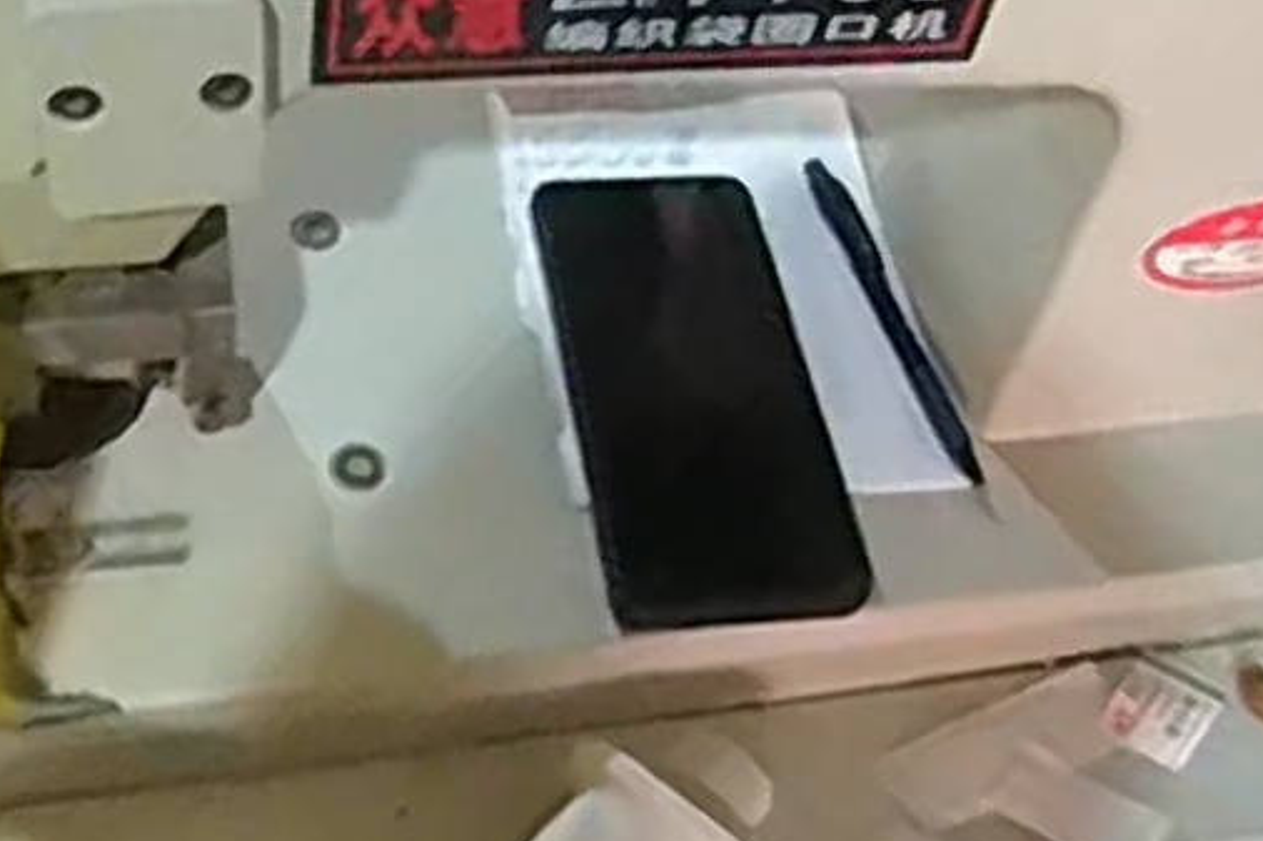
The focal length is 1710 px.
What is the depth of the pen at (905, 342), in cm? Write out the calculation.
Edge pixels: (814, 158), (978, 485)
Actual span parallel to the image plane ≈ 12.4 cm
Span in pixels = sqrt((978 - 814)^2 + (485 - 158)^2) = 366 px
Depth = focal length * actual span / span in pixels = 1710 * 12.4 / 366 = 57.9 cm
